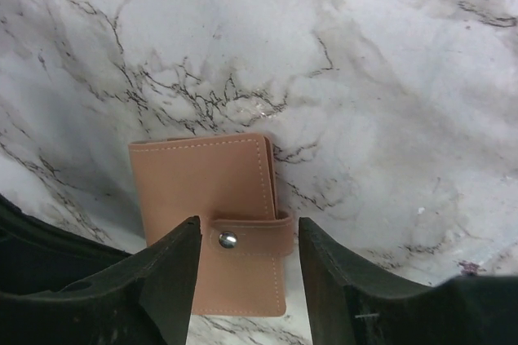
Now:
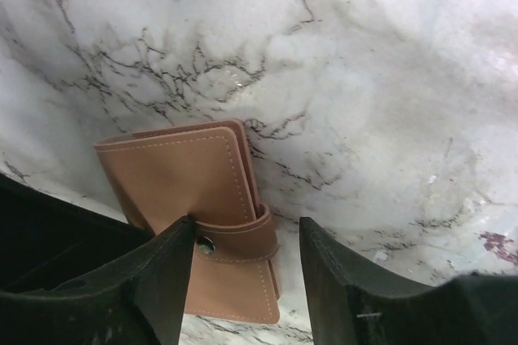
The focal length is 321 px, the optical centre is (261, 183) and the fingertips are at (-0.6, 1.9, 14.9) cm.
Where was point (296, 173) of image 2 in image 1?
[304, 193]
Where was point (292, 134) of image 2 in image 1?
[304, 160]
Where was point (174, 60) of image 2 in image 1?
[208, 87]
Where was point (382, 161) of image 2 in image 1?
[379, 191]
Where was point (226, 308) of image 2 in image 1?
[233, 303]
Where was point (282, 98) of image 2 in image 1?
[299, 129]
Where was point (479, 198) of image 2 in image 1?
[459, 231]
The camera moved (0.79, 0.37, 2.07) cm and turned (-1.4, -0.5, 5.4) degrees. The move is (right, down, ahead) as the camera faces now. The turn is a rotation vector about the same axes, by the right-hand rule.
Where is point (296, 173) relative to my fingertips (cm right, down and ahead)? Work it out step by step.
Match in image 1: (304, 193)
Lens distortion: small
Without the rotation = (304, 193) rotated by (1.4, 0.5, -5.4) degrees = (307, 181)
Disparity in x = 307 - 296 = 11 px
Pixels from centre = 307 - 261 = 46 px
Depth = (focal length · move right - pixels from centre · move ahead) / disparity = (321 · 0.79 - 46 · 2.07) / 11 = (253.59 - 95.22) / 11 = 158.37 / 11 = 14.4 cm
Right of the camera = (x - centre x) · depth / focal length = (296 - 261) · 14.4 / 321 = 1.6 cm
Down from the camera = (y - centre y) · depth / focal length = (173 - 183) · 14.4 / 321 = -0.4 cm
From the fingertips = (right, down, depth) - fingertips = (1.6, -0.4, 14.4) - (-0.6, 1.9, 14.9) = (2.2, -2.3, -0.5) cm
If I closed now, would that point be between the fingertips? no
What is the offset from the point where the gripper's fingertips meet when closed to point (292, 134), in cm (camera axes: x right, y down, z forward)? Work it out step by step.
Match in image 1: (304, 160)
Lens distortion: small
Without the rotation = (304, 160) rotated by (1.4, 0.5, -5.4) degrees = (304, 148)
Disparity in y = 148 - 134 = 14 px
Pixels from centre = 148 - 183 = -35 px
Depth = (focal length · move down - pixels from centre · move ahead) / disparity = (321 · 0.37 - (-35) · 2.07) / 14 = (118.77 - (-72.45)) / 14 = 191.22 / 14 = 13.7 cm
Right of the camera = (x - centre x) · depth / focal length = (292 - 261) · 13.7 / 321 = 1.3 cm
Down from the camera = (y - centre y) · depth / focal length = (134 - 183) · 13.7 / 321 = -2.1 cm
From the fingertips = (right, down, depth) - fingertips = (1.3, -2.1, 13.7) - (-0.6, 1.9, 14.9) = (1.9, -4.0, -1.2) cm
If I closed now, would that point be between the fingertips? no
